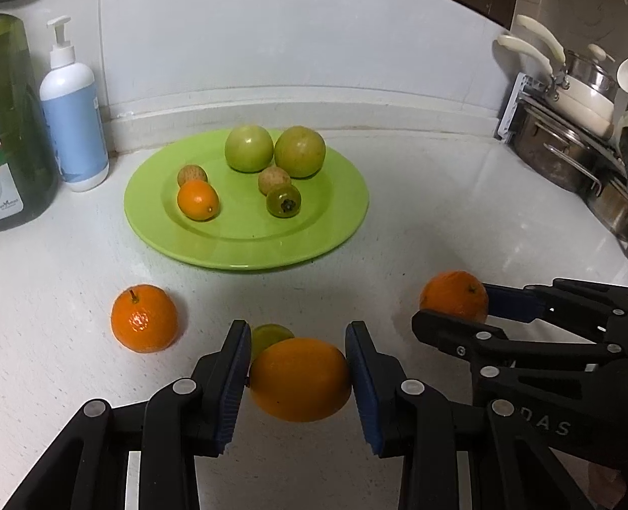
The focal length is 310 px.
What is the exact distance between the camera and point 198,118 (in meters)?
0.339

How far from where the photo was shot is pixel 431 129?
0.500 metres

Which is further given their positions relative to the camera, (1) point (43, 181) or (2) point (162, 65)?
(2) point (162, 65)

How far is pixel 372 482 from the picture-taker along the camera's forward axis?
0.128 m

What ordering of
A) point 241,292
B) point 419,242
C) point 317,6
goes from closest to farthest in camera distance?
point 241,292 → point 419,242 → point 317,6

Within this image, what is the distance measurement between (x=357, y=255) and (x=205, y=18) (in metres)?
0.314

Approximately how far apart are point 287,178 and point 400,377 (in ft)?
0.704

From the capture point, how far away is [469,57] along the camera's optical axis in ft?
1.399

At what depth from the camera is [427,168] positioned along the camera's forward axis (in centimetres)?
38.6

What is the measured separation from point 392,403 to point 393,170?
0.332 meters

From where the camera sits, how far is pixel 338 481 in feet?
0.417

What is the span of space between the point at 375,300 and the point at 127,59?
0.368 metres

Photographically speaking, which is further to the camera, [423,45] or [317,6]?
[423,45]

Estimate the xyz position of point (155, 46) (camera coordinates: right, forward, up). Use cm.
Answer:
(-17.8, 26.1, 24.1)

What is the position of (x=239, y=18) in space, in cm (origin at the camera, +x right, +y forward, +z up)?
(-8.4, 27.9, 27.8)

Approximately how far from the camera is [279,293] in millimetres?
209

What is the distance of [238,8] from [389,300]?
35.3 centimetres

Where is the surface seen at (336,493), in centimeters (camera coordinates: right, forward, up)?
(1.3, 12.2, -12.0)

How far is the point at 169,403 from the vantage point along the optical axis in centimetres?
6.5

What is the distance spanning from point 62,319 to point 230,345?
0.528 feet

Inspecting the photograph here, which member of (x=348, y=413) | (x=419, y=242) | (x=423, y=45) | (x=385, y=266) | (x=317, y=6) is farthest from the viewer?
(x=423, y=45)

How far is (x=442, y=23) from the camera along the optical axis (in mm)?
364

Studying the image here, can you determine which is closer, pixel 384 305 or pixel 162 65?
pixel 384 305
